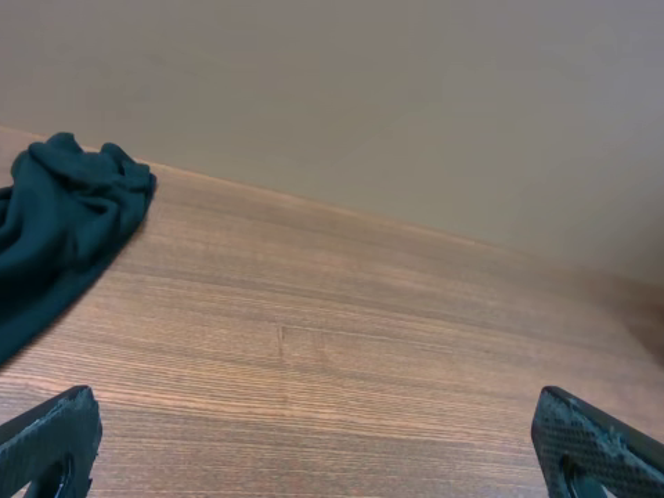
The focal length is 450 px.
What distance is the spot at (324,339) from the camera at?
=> 395 millimetres.
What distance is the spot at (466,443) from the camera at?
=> 346 millimetres.
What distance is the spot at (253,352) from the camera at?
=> 353 millimetres.
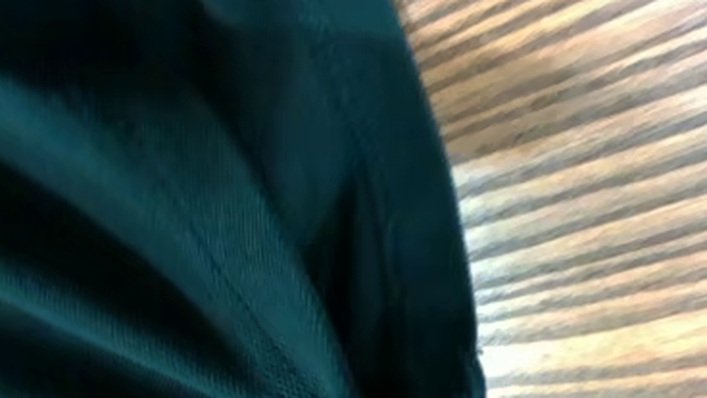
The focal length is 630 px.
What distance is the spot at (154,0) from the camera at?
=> 133 millimetres.
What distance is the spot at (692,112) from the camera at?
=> 122 millimetres.
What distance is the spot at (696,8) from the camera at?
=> 112 millimetres.
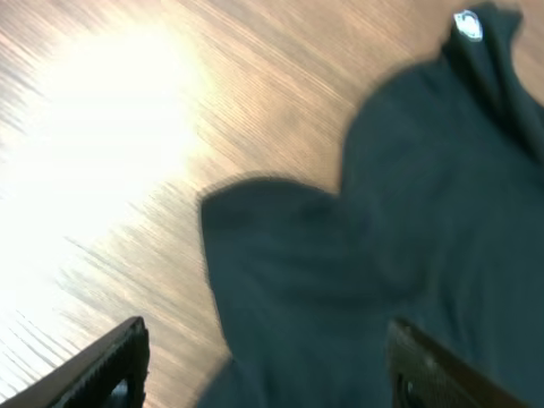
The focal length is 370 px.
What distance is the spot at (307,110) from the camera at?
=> 280 millimetres.
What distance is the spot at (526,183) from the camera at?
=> 313 millimetres.
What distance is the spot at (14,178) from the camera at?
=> 234 millimetres.
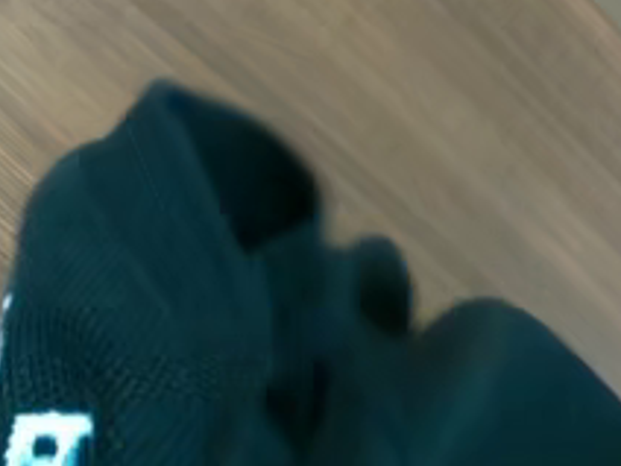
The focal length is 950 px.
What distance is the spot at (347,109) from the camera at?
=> 501 millimetres.
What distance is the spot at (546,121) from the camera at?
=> 589 millimetres.
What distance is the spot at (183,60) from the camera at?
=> 448 millimetres.
